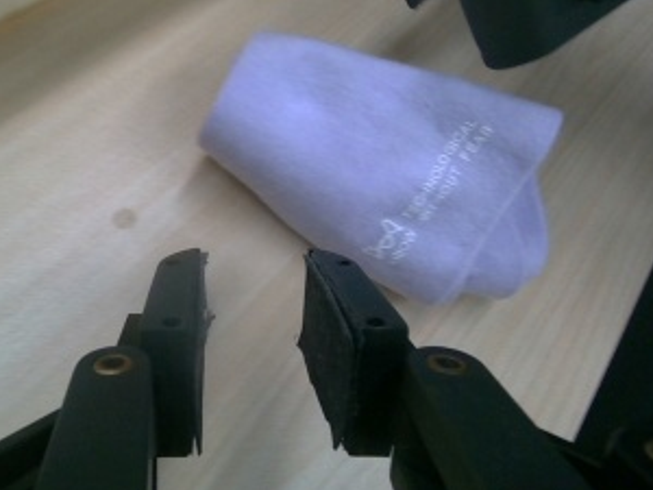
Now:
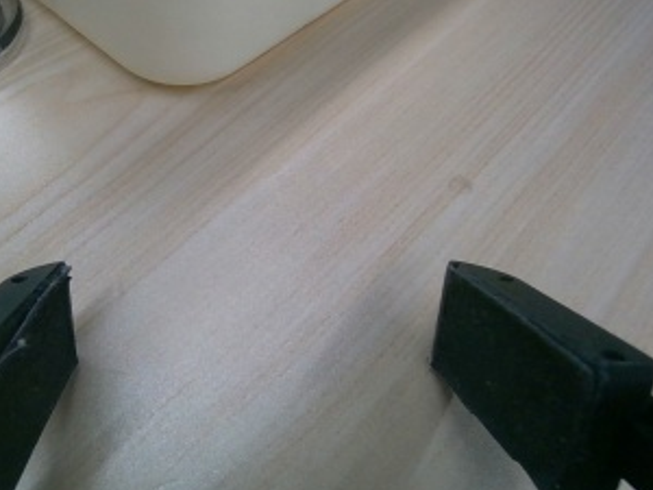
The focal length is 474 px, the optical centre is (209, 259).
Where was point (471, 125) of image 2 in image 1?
[156, 154]
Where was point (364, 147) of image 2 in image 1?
[43, 168]
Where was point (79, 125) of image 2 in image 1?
out of view
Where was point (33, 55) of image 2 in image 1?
out of view
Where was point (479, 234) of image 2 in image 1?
[126, 269]
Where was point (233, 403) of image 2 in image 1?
out of view
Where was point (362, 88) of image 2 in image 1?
[60, 98]
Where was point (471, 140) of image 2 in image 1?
[151, 170]
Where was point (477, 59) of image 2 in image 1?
[188, 80]
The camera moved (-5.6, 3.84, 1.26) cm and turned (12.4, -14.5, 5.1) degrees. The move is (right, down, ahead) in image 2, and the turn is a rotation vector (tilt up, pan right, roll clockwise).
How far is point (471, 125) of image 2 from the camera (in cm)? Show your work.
Same point in image 1: (156, 154)
Lens distortion: small
Corrected for the turn = (156, 154) rotated by (-12.4, 14.5, -5.1) degrees = (272, 258)
Disparity in x = 272 - 471 = -199 px
Pixels from centre = 272 - 209 = 63 px
Depth = (focal length * move right - pixels from centre * move ahead) / disparity = (474 * (-5.6) - 63 * 1.26) / (-199) = (-2654.4 - 79.38) / (-199) = -2733.78 / (-199) = 13.7 cm
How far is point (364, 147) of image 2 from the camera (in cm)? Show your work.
Same point in image 1: (43, 168)
Lens distortion: small
Corrected for the turn = (43, 168) rotated by (-12.4, 14.5, -5.1) degrees = (168, 283)
Disparity in x = 168 - 364 = -196 px
Pixels from centre = 168 - 209 = -41 px
Depth = (focal length * move right - pixels from centre * move ahead) / disparity = (474 * (-5.6) - (-41) * 1.26) / (-196) = (-2654.4 - (-51.66)) / (-196) = -2602.74 / (-196) = 13.3 cm
